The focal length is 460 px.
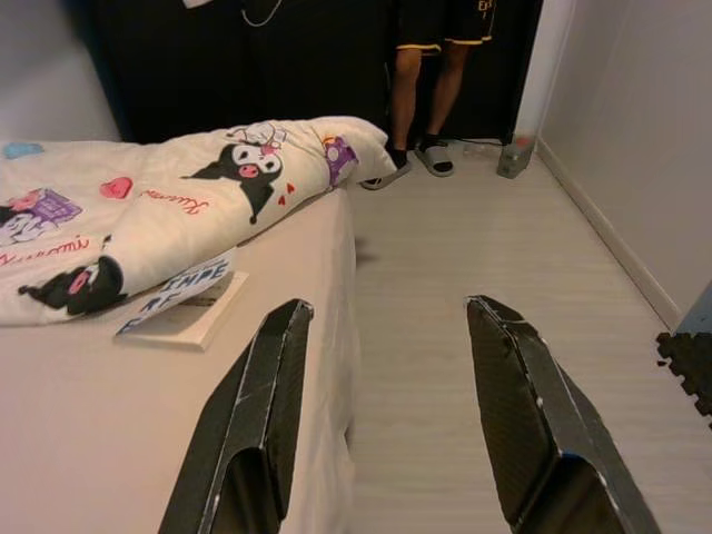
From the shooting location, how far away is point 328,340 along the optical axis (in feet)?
2.32

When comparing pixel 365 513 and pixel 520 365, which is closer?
pixel 520 365

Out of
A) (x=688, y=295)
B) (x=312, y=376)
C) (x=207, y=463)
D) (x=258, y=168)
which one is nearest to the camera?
(x=207, y=463)

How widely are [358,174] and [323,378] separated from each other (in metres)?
0.61

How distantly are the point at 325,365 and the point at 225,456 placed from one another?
1.997 feet

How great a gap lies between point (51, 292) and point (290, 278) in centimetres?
38.2

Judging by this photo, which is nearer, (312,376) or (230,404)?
(230,404)

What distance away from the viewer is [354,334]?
36.17 inches

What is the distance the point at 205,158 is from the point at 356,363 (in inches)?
21.52

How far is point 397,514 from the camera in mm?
874

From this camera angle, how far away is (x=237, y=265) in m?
0.85

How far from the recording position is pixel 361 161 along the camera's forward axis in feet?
3.56

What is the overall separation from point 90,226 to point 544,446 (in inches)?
40.09

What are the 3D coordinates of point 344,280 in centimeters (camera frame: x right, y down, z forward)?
(-3.2, 2.9, 89.1)

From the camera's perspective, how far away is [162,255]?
0.79 metres

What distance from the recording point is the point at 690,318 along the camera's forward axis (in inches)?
46.90

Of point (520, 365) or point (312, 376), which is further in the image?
point (312, 376)

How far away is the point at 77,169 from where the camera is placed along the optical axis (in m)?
1.08

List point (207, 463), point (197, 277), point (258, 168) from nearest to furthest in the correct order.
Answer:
1. point (207, 463)
2. point (197, 277)
3. point (258, 168)

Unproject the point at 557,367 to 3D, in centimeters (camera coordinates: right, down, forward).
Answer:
(3.5, 1.8, 8.1)

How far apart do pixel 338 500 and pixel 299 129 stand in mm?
750

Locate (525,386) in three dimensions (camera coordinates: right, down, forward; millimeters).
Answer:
(28, 20, 77)

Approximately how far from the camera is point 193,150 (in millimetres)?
1012
